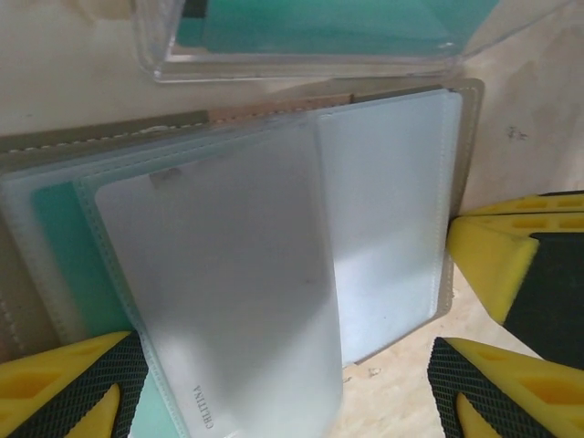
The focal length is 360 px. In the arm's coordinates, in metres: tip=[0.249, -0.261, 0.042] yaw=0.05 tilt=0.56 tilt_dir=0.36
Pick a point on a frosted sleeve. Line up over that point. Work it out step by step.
Frosted sleeve: at (220, 292)
Spot straight below the gripper: (262, 324)
Offset right in the picture: about -0.012 m
Offset up in the picture: about 0.014 m
Picture right, in the arm's axes = (cos(yaw), sin(yaw)) = (cos(0.05), sin(0.05)) = (0.999, 0.050)
Picture up, in the arm's axes = (-sin(yaw), cos(yaw)) = (-0.050, 0.999)
Move = offset right * picture right + offset up * picture up = -0.012 * (0.999, 0.050) + 0.014 * (-0.050, 0.999) = (-0.013, 0.013) m
Goal = tip + move = (0.249, -0.261) + (-0.013, 0.013) = (0.236, -0.248) m
Length of the move = sqrt((-0.013)^2 + 0.013^2) = 0.018 m
Already lined up (within 0.02 m)? 0.018 < 0.02, so yes
